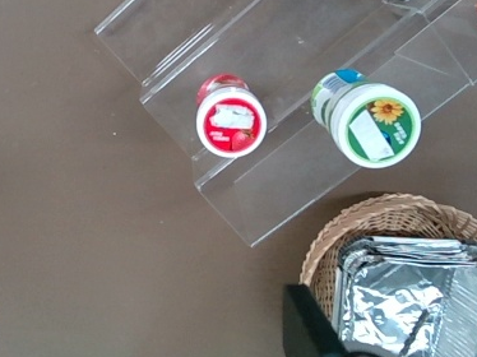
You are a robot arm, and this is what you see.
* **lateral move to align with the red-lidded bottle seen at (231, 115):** 55mm to the right
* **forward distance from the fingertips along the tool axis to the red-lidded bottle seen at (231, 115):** 232mm
